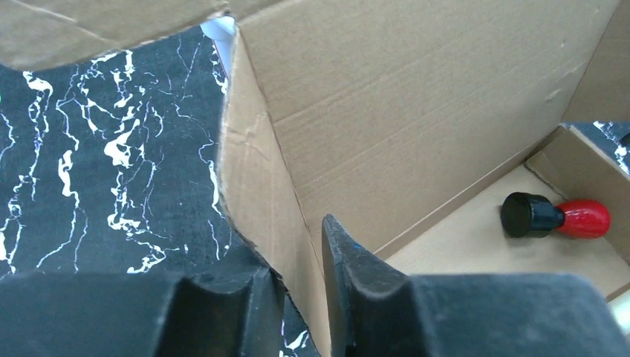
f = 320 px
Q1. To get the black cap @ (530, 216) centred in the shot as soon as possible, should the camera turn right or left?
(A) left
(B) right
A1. (B) right

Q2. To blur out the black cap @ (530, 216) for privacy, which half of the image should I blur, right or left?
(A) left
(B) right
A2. (B) right

